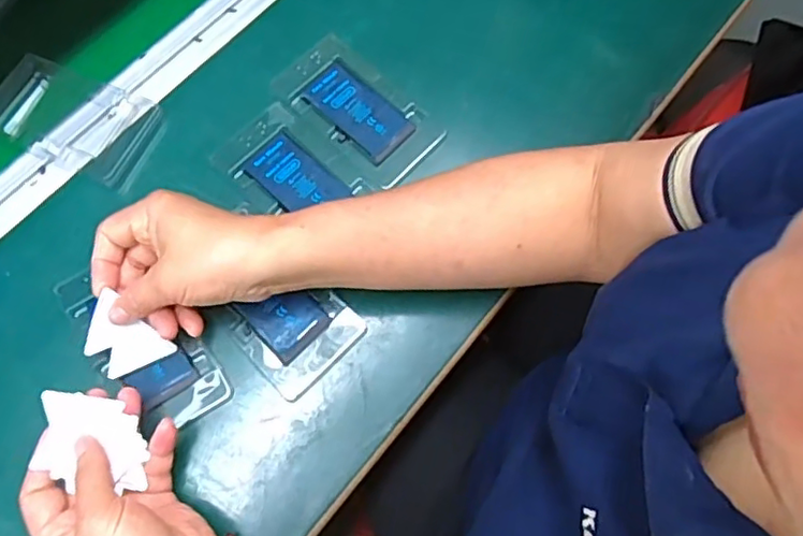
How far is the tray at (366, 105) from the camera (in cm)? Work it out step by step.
Edge pixels: (294, 60), (412, 174)
Physical span ≈ 12.8 cm
Apparent span = √((412 − 294)² + (174 − 60)²) = 164 px
Focal length ≈ 650 px
Depth = focal length × physical span / apparent span = 650 × 12.8 / 164 = 50.7 cm
